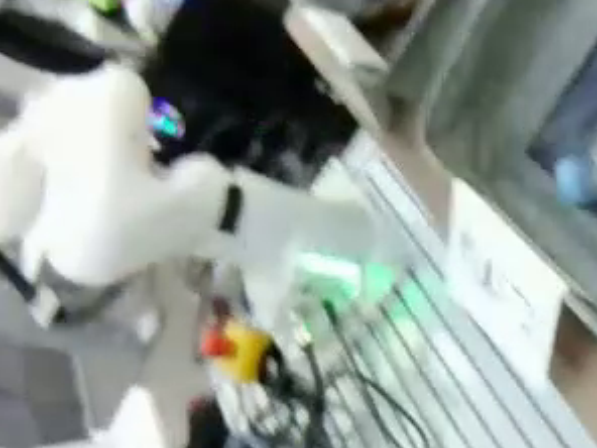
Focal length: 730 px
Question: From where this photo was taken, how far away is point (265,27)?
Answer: 75.8 in.

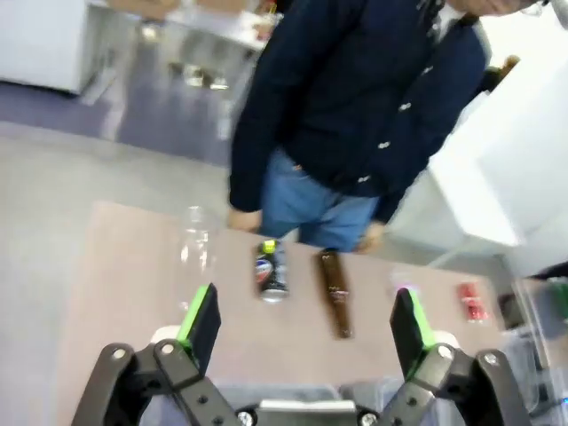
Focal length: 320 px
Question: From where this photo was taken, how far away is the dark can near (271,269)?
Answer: 23.3 in.

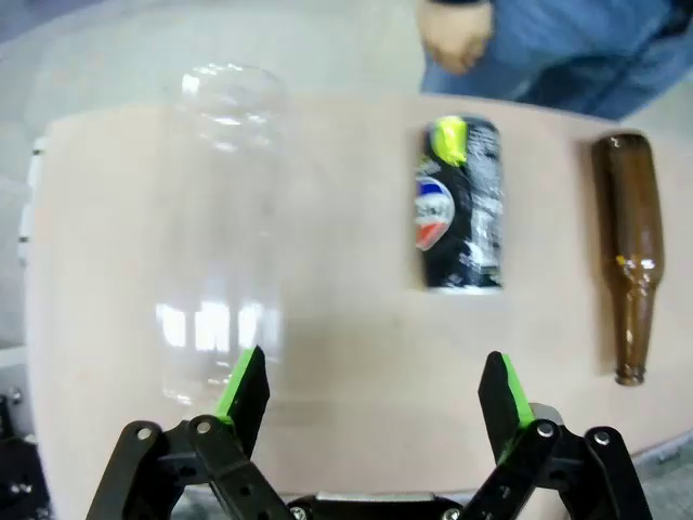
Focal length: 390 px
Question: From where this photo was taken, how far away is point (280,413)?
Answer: 10.4 in.

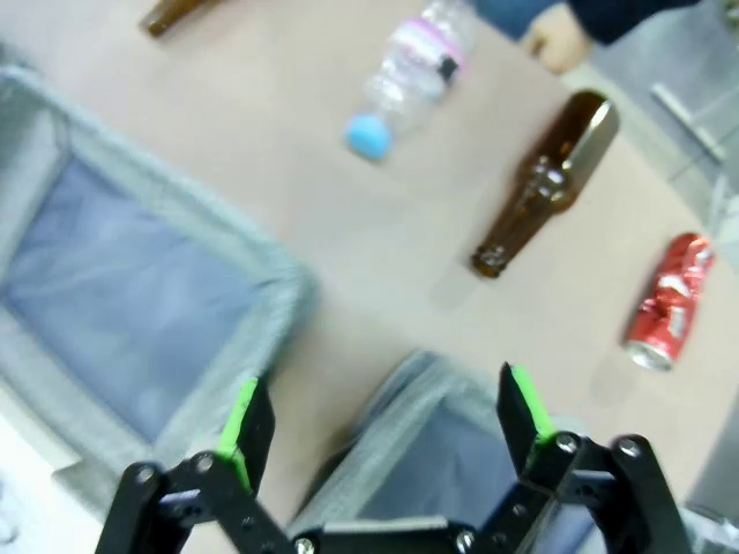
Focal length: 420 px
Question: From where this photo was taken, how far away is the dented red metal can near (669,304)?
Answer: 11.7 in.

